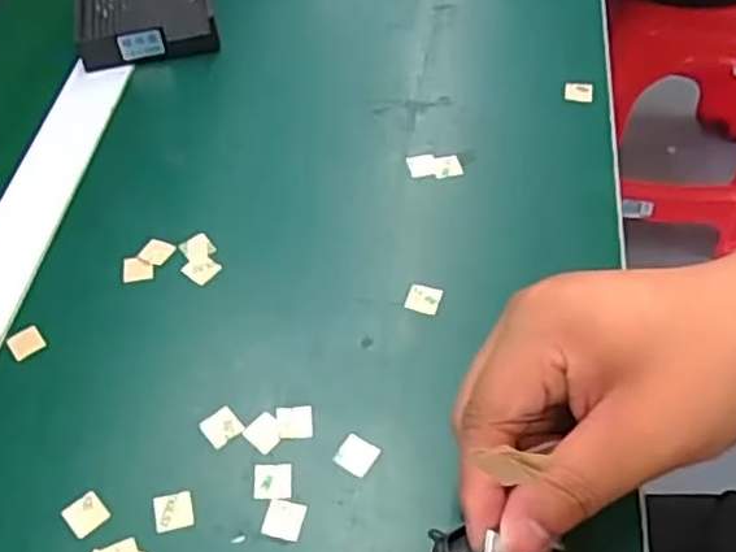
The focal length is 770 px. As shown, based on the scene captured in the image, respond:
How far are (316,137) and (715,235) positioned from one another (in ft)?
3.283

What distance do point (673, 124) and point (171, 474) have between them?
141.4 centimetres

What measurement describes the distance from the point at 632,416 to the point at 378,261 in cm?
17.8

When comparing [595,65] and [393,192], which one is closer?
[393,192]

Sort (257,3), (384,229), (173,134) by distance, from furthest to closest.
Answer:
(257,3)
(173,134)
(384,229)

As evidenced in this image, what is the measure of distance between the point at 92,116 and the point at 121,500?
0.860 ft

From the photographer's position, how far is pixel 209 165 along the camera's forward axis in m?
0.450

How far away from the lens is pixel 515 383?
0.256m

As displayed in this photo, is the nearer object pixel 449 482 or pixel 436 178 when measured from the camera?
pixel 449 482

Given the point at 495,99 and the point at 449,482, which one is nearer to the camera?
the point at 449,482

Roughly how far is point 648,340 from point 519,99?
9.98 inches

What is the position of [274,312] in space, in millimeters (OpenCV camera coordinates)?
(-46, 18, 379)

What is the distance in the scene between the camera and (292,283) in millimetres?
392

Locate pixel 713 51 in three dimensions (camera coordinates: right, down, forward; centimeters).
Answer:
(45.9, -29.9, 108.6)

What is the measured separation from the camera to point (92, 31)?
1.674 feet

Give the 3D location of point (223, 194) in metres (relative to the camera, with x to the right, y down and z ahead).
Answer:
(-0.082, -0.046, 0.434)

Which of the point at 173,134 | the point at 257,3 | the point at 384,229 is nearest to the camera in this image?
the point at 384,229

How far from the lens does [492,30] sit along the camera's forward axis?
0.510 metres

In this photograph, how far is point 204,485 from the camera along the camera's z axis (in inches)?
12.65

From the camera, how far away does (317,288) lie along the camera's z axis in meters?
0.389

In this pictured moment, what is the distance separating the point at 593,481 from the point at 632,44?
0.960m

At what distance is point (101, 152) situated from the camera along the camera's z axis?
1.486ft

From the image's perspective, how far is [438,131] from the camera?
0.458m
